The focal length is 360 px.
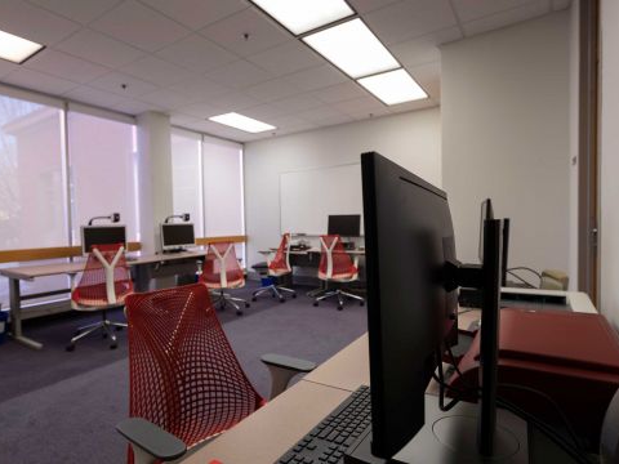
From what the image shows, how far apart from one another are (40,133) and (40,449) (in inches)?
157

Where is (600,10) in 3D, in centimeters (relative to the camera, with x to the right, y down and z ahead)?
(160, -123, 215)

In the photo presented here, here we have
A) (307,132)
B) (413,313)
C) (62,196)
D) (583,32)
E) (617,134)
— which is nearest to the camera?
(413,313)

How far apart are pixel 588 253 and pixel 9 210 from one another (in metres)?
5.55

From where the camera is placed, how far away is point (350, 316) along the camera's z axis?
185 inches

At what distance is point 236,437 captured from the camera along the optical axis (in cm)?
80

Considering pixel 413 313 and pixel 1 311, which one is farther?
pixel 1 311

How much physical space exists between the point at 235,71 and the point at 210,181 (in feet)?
10.7

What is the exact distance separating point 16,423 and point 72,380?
606mm

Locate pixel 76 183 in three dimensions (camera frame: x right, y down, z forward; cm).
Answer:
(-319, -66, 463)

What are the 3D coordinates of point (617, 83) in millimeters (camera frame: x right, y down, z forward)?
(1211, -592, 1546)

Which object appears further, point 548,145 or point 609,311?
point 548,145

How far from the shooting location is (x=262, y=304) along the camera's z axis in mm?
5311

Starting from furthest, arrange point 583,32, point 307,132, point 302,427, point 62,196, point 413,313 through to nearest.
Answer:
point 307,132 > point 62,196 > point 583,32 > point 302,427 > point 413,313

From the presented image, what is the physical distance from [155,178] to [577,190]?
16.3 feet

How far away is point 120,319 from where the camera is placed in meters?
4.46

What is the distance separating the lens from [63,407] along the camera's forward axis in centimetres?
228

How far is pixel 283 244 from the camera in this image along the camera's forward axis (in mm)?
5772

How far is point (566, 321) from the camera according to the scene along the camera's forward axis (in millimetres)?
1087

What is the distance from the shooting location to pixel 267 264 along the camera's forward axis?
6649 mm

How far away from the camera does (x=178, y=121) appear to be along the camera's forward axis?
577cm

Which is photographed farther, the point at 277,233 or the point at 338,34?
the point at 277,233

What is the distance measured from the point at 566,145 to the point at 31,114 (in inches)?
225
